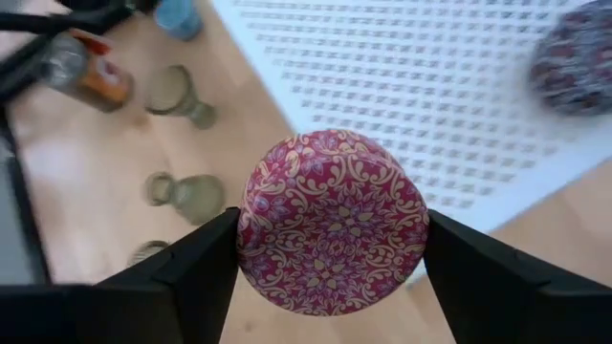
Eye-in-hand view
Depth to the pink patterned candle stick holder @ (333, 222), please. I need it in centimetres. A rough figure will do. 9 cm
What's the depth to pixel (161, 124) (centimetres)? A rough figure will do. 46 cm
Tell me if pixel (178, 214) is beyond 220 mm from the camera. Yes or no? yes
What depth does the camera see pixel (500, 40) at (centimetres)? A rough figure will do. 22 cm
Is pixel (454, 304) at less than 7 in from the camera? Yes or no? yes
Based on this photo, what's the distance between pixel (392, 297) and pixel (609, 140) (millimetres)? 237 mm
